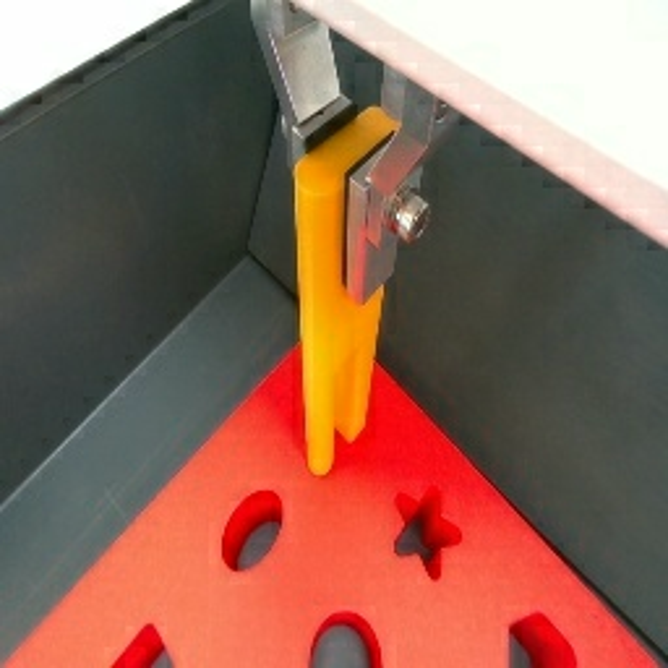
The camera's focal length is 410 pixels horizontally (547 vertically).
How far into the scene is point <118, 134>, counting from the camera?
[1] 255 mm
[2] 119 mm
[3] 545 mm
[4] 56 mm
[1] 255 mm
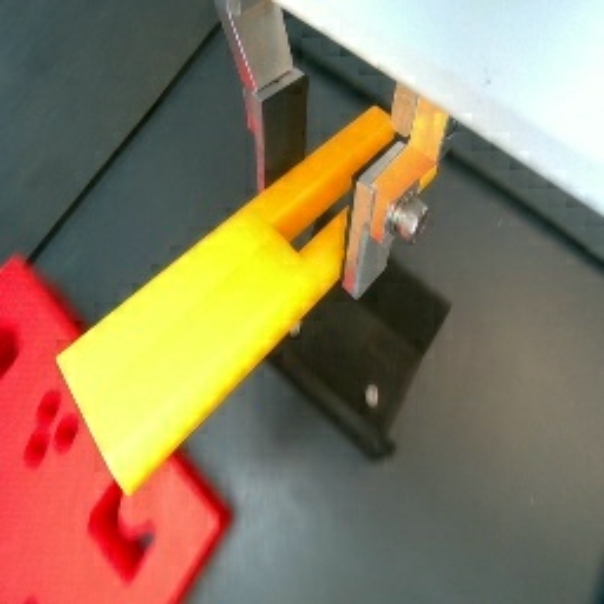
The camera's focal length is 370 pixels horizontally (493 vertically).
How far into the scene is point <133, 126>, counting from the camera?
[1] 620 mm
[2] 225 mm
[3] 373 mm
[4] 1030 mm
[3] 373 mm
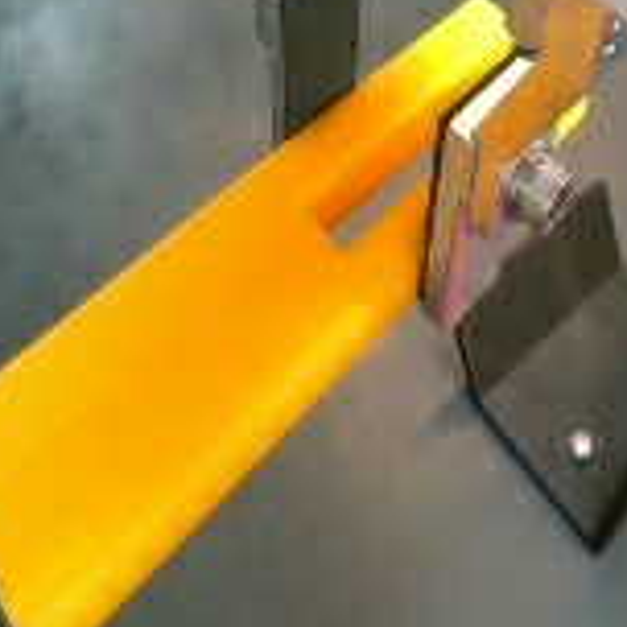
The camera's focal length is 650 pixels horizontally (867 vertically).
How far into the scene is point <195, 270>, counting from the camera?
[1] 231 mm
[2] 134 mm
[3] 78 mm
[4] 45 mm
[2] 134 mm
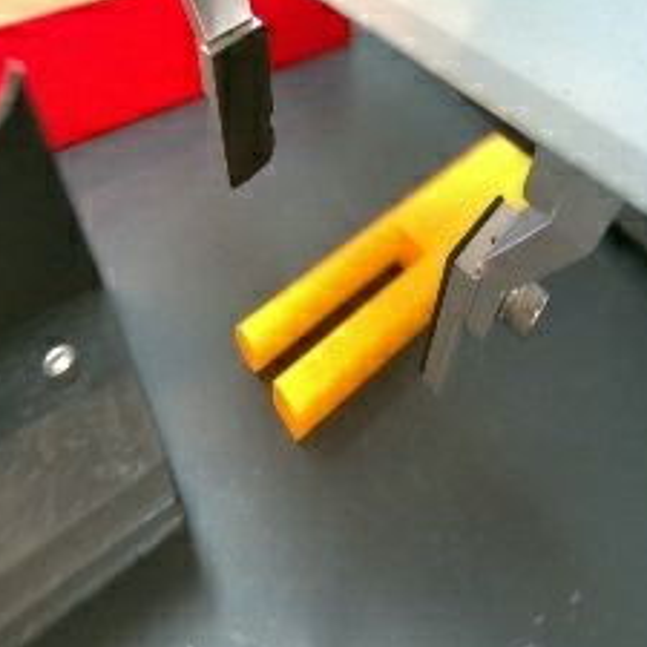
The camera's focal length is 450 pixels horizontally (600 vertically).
How far into the scene is point <248, 372>, counting from the camera?
[1] 114 mm
[2] 172 mm
[3] 259 mm
[4] 390 mm
[2] 172 mm
